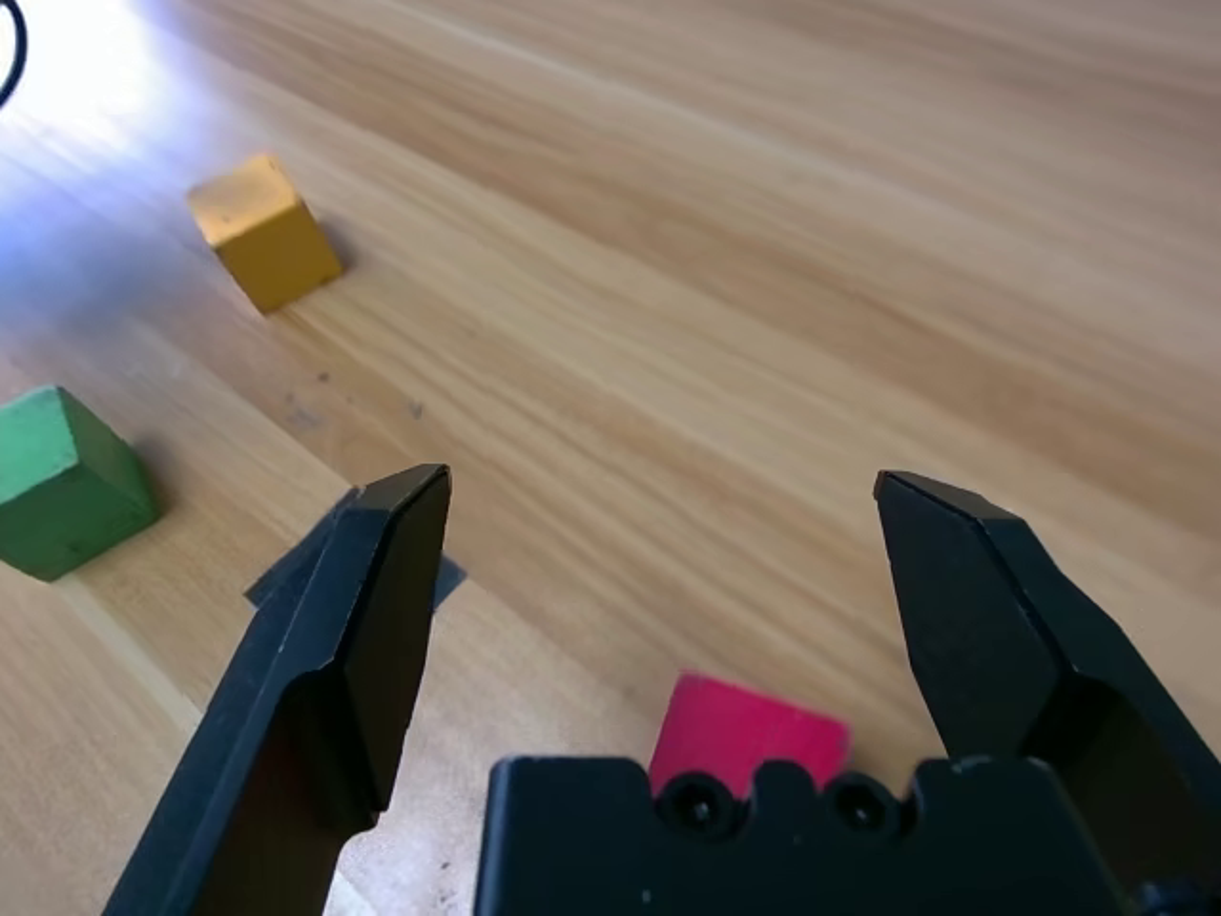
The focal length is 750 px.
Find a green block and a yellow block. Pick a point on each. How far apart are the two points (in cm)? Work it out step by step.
Green block: at (73, 487), depth ≈ 24.4 cm
Yellow block: at (252, 214), depth ≈ 30.3 cm
Offset in the image plane ≈ 11.3 cm
Depth offset = 30.3 − 24.4 = 5.9 cm
Total distance = √(offset in the image plane² + depth offset²) = √(11.3² + 5.9²) = 12.7 cm
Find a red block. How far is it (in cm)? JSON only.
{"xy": [722, 729], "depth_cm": 18.0}
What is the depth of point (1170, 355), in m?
0.257
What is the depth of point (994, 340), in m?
0.271
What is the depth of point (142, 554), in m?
0.265
